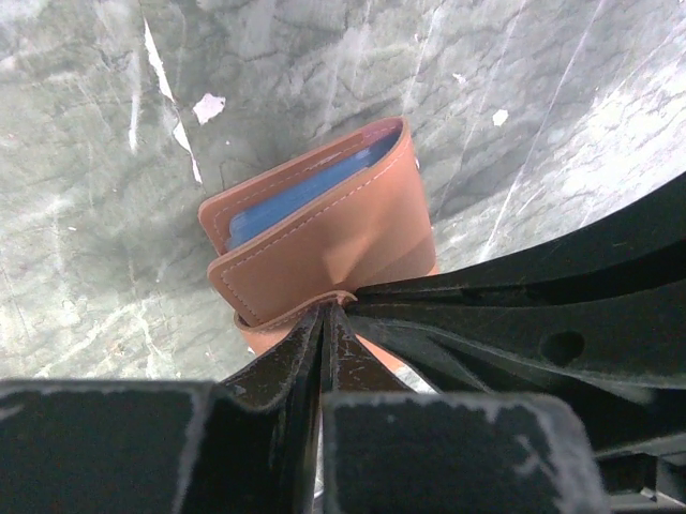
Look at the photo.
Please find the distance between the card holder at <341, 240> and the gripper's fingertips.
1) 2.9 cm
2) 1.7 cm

1) 2.9 cm

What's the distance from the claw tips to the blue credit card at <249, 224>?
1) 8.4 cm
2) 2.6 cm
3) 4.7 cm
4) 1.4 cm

3) 4.7 cm

